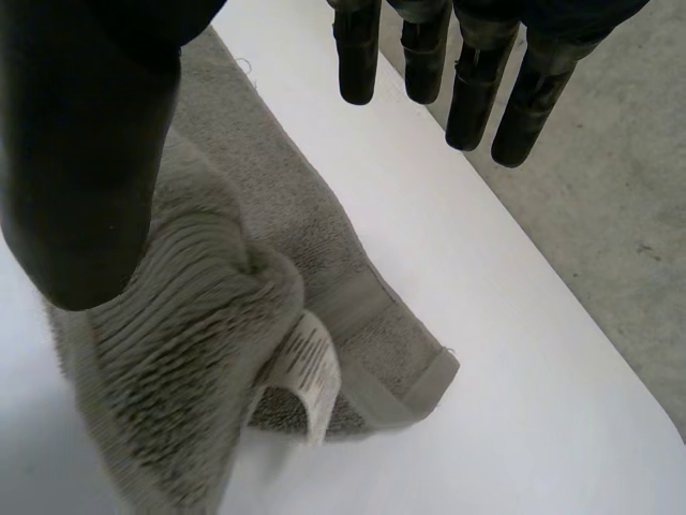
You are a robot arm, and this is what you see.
- dist pixel column 571, row 394 to pixel column 534, row 214? Use inches.
- 10.7 in
- dist pixel column 456, row 303 to pixel column 554, row 327? Use inches.
- 7.0 in
- dist pixel column 463, row 338 to pixel column 500, row 248? Use inches.
- 7.9 in
- how far away is pixel column 554, row 327 from the camera in this shot
Use inches.
- 19.8 in
- Camera-wise, pixel column 534, row 214 or pixel column 571, row 394, which is closer?
- pixel column 571, row 394
- Would you say pixel column 500, row 248 is behind pixel column 463, row 338, depth-wise, from the camera's view?
- yes
